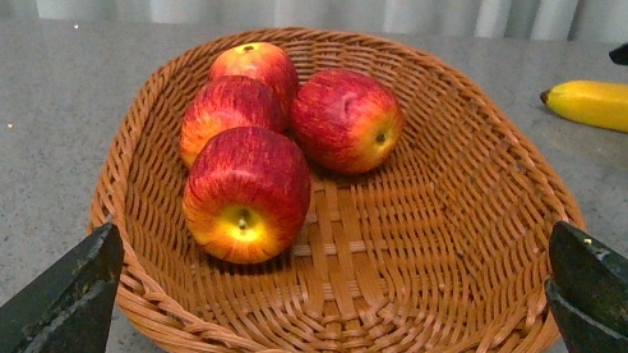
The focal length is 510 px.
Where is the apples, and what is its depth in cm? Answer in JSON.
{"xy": [246, 195], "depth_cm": 24.3}
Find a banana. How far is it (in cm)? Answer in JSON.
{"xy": [627, 113], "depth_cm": 43.3}
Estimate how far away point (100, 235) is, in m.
0.09
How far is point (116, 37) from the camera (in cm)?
60.4
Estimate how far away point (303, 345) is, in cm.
23.6
